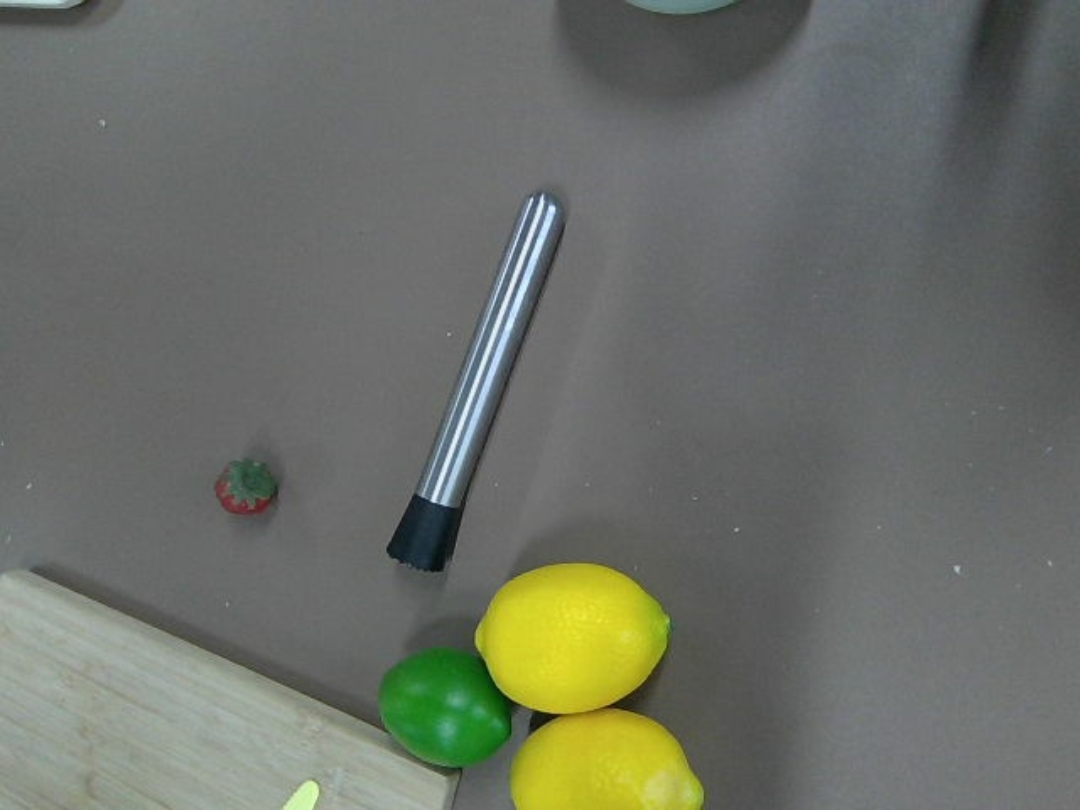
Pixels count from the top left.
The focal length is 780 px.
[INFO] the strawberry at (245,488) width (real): 32 millimetres
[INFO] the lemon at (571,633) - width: 81 millimetres
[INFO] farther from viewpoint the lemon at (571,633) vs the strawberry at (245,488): The strawberry
